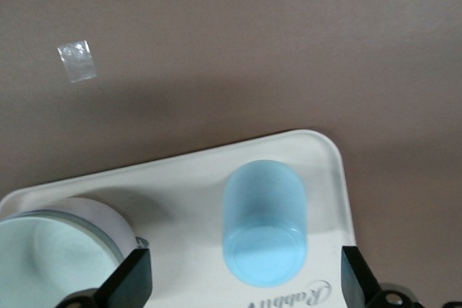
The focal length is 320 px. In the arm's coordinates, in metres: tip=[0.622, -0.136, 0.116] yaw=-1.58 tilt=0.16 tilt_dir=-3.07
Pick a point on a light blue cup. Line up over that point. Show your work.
Light blue cup: pixel (266, 222)
Going straight down, the gripper lands at: (251, 207)
Gap right in the image ≈ 0.010 m
Gap up in the image ≈ -0.003 m
Image right, in the arm's axes = (cos(yaw), sin(yaw)) = (cos(-1.58), sin(-1.58)) = (-0.009, -1.000)
Image up, in the arm's axes = (-sin(yaw), cos(yaw)) = (1.000, -0.009)
Move = gap right × image right + gap up × image up = 0.010 × (-0.009, -1.000) + (-0.003) × (1.000, -0.009) = (-0.003, -0.010) m
Goal = tip + move = (0.622, -0.136) + (-0.003, -0.010) = (0.619, -0.146) m
Length of the move = √((-0.003)² + (-0.010)²) = 0.010 m
Lined up already (within 0.02 m)? 0.010 < 0.02, so yes
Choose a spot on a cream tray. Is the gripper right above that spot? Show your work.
Cream tray: pixel (175, 178)
Going straight down, the gripper lands at: (251, 207)
Gap right in the image ≈ -0.070 m
Gap up in the image ≈ -0.009 m (as if seen from straight overhead; perspective puts the point's pixel above the landing spot)
Image right, in the arm's axes = (cos(yaw), sin(yaw)) = (cos(-1.58), sin(-1.58)) = (-0.009, -1.000)
Image up, in the arm's axes = (-sin(yaw), cos(yaw)) = (1.000, -0.009)
Move = gap right × image right + gap up × image up = -0.070 × (-0.009, -1.000) + (-0.009) × (1.000, -0.009) = (-0.008, 0.070) m
Goal = tip + move = (0.622, -0.136) + (-0.008, 0.070) = (0.614, -0.066) m
Length of the move = √((-0.008)² + 0.070²) = 0.070 m
Lined up (within 0.02 m)? 0.070 ≥ 0.02, so no
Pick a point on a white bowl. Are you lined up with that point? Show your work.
White bowl: pixel (59, 253)
Going straight down, the gripper lands at: (251, 207)
Gap right in the image ≈ -0.172 m
Gap up in the image ≈ -0.069 m
Image right, in the arm's axes = (cos(yaw), sin(yaw)) = (cos(-1.58), sin(-1.58)) = (-0.009, -1.000)
Image up, in the arm's axes = (-sin(yaw), cos(yaw)) = (1.000, -0.009)
Move = gap right × image right + gap up × image up = -0.172 × (-0.009, -1.000) + (-0.069) × (1.000, -0.009) = (-0.067, 0.173) m
Goal = tip + move = (0.622, -0.136) + (-0.067, 0.173) = (0.555, 0.037) m
Length of the move = √((-0.067)² + 0.173²) = 0.186 m
Lined up (within 0.02 m)? 0.186 ≥ 0.02, so no
